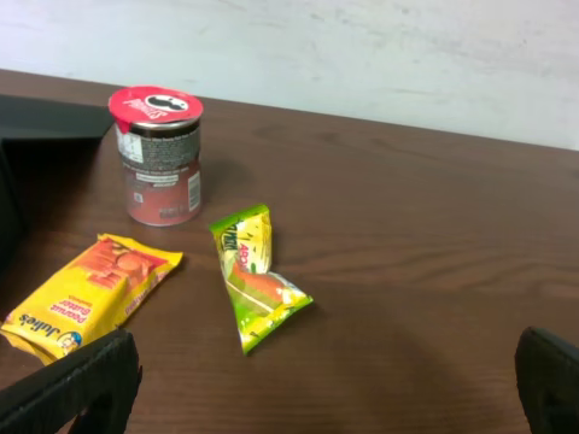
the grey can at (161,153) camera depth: 30 centimetres
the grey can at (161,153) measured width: 6 centimetres
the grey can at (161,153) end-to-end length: 12 centimetres
